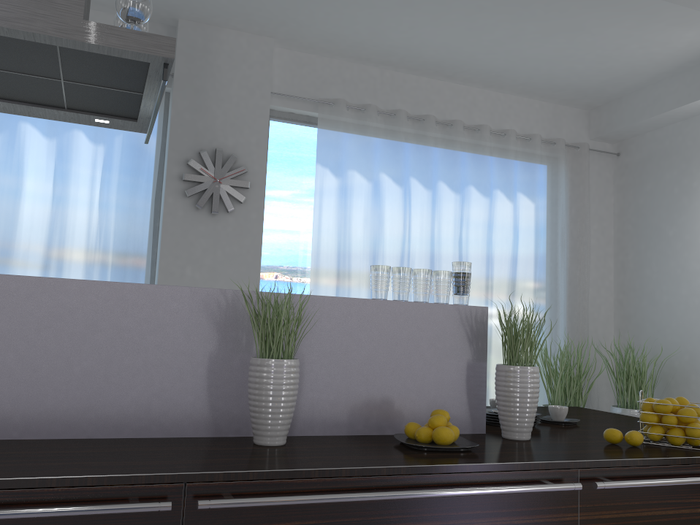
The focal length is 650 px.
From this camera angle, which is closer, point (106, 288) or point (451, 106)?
point (106, 288)

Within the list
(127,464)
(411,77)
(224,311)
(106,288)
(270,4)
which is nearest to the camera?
(127,464)

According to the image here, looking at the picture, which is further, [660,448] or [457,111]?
[457,111]

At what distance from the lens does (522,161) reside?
6104mm

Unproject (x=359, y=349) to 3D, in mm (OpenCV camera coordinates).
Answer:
(30, 287, 2147)

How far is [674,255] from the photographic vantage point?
5784mm

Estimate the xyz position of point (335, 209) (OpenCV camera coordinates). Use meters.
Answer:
(-0.12, -0.44, 5.30)

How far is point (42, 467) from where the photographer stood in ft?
4.73

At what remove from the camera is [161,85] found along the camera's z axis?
7.01ft

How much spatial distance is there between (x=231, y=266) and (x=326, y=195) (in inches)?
39.7

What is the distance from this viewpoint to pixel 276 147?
17.7ft

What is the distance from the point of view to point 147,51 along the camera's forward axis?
2.03 m

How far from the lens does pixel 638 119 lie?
591 cm

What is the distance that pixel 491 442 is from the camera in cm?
210

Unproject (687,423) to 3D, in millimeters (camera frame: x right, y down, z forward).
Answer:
(1140, 542, 2208)

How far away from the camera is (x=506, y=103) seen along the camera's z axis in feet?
20.2

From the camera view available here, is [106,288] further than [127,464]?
Yes

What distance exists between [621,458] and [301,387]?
979 millimetres

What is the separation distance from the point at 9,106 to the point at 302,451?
6.18 feet

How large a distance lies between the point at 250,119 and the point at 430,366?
3350mm

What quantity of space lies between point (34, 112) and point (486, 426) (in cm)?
222

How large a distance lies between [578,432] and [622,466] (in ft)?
1.70

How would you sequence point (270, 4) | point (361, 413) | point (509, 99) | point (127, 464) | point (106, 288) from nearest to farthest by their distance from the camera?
point (127, 464)
point (106, 288)
point (361, 413)
point (270, 4)
point (509, 99)
